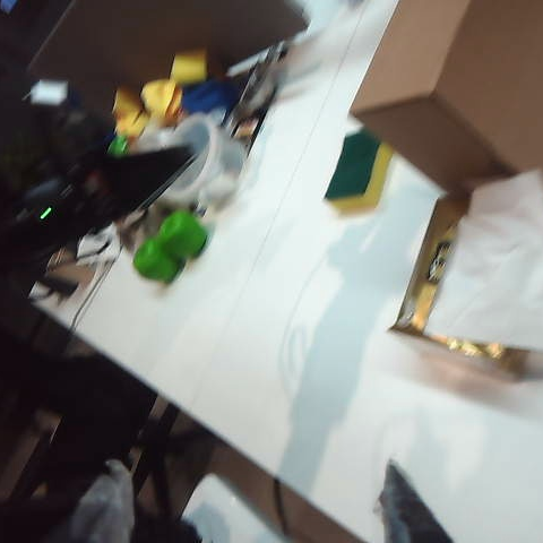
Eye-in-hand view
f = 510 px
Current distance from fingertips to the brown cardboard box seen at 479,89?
Around 33.0 centimetres
